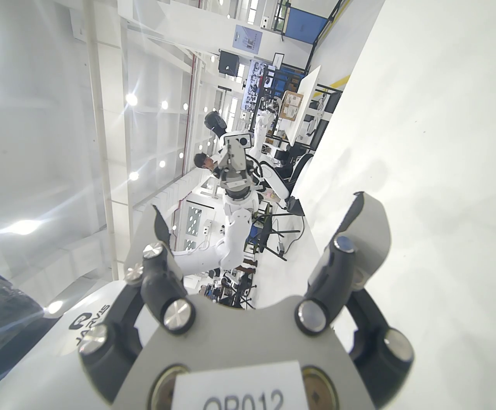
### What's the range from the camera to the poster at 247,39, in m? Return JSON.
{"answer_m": 3.926}

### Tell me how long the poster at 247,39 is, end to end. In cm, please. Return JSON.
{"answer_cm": 59.9}

